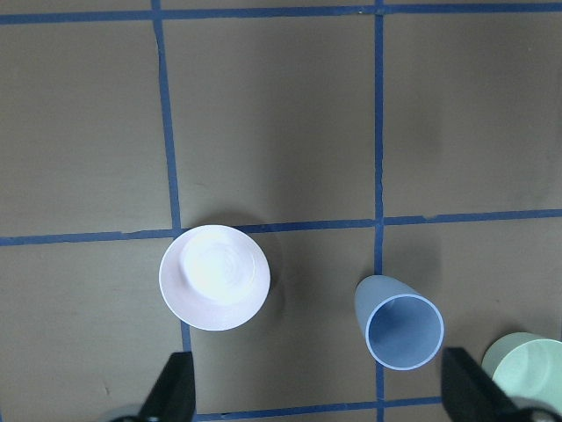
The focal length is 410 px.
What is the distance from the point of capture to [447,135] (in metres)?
0.477

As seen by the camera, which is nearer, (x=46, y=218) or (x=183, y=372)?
(x=183, y=372)

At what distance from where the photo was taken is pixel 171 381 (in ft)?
0.405

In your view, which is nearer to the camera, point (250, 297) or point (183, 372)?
point (183, 372)

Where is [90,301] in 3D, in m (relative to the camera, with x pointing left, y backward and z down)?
(0.229, -0.485, 0.106)

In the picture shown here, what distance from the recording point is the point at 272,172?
47.3 centimetres

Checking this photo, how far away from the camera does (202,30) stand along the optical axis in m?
0.445

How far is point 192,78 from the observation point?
1.484 feet

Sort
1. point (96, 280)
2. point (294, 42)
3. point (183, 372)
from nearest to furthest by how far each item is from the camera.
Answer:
point (183, 372)
point (294, 42)
point (96, 280)

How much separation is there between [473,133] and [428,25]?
0.134 meters

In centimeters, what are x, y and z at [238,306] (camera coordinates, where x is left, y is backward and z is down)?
(5.2, -47.6, 10.9)

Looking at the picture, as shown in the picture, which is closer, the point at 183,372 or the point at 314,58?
the point at 183,372

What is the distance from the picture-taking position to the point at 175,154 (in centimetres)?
46.4

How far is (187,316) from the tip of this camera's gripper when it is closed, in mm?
321

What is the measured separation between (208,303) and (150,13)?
33.1cm

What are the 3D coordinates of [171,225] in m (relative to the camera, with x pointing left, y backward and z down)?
(0.131, -0.476, 0.015)

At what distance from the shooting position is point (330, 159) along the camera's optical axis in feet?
1.557

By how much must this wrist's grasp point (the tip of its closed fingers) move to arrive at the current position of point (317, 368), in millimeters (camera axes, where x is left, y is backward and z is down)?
(-31, -353, 139)

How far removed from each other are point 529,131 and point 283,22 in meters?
0.315

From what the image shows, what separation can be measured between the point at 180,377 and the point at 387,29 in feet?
1.449

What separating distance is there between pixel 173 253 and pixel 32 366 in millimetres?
234

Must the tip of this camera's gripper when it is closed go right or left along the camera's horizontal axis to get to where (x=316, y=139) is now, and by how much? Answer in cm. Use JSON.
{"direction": "right", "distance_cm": 2.6}

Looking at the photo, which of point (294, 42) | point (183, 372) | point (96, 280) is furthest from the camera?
point (96, 280)

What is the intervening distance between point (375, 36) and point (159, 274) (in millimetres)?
355

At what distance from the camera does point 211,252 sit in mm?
481

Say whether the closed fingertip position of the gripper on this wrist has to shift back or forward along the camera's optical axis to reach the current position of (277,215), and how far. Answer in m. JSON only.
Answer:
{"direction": "forward", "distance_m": 0.321}

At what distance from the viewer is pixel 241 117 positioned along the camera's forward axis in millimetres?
462
